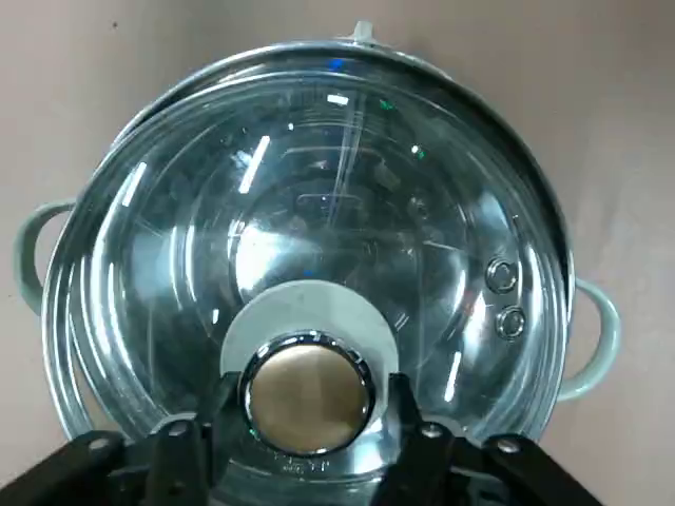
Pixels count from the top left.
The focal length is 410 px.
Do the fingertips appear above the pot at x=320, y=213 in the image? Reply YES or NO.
NO
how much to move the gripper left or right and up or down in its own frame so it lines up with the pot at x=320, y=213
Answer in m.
left: 0.003 m and up: 0.066 m
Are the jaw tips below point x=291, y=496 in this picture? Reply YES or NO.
NO
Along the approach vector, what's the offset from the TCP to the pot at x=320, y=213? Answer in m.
about 0.067 m
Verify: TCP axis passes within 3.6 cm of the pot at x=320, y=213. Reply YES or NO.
NO
